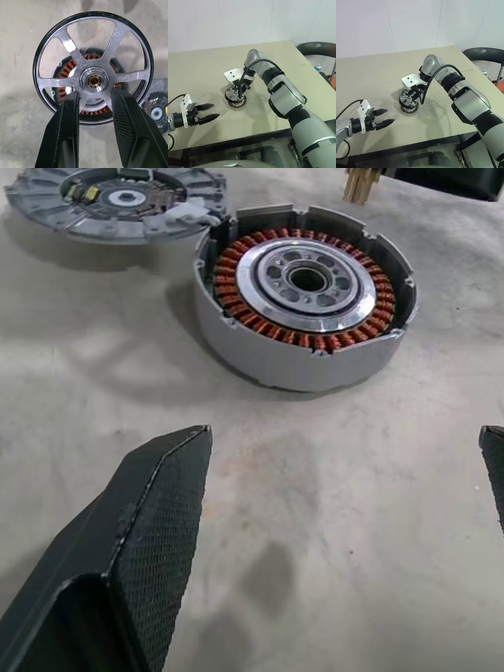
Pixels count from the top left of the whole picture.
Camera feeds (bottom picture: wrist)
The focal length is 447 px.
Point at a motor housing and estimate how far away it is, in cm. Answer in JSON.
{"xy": [305, 295], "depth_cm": 14.1}
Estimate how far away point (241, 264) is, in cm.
14.5
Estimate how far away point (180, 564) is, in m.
0.082
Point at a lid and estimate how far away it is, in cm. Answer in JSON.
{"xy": [117, 199], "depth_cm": 15.6}
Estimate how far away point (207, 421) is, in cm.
13.3
